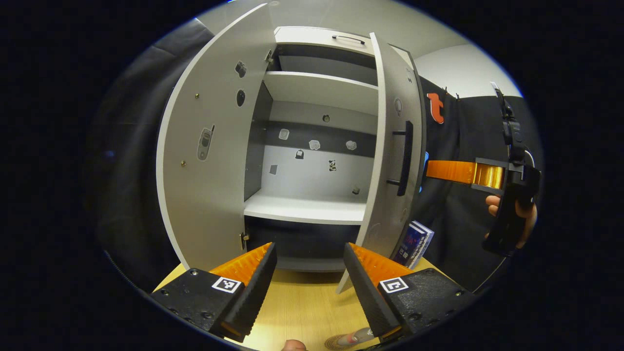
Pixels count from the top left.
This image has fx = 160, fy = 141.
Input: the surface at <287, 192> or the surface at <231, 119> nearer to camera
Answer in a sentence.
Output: Looking at the surface at <287, 192> and the surface at <231, 119>, the camera sits closer to the surface at <231, 119>.
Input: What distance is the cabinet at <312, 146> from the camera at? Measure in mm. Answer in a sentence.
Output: From where the picture was taken, the cabinet at <312, 146> is about 614mm away.
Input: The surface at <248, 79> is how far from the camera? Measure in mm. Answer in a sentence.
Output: The estimated depth of the surface at <248, 79> from the camera is 247mm.
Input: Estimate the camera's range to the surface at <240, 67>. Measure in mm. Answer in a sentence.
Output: Measured from the camera, the surface at <240, 67> is 193mm away.
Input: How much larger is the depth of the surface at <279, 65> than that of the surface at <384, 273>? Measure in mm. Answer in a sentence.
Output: Relative to the camera, the surface at <279, 65> is deeper than the surface at <384, 273> by 389mm.
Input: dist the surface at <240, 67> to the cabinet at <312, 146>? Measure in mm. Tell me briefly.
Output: Straight-line distance, the surface at <240, 67> to the cabinet at <312, 146>: 449mm.
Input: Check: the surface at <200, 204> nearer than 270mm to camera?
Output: Yes.
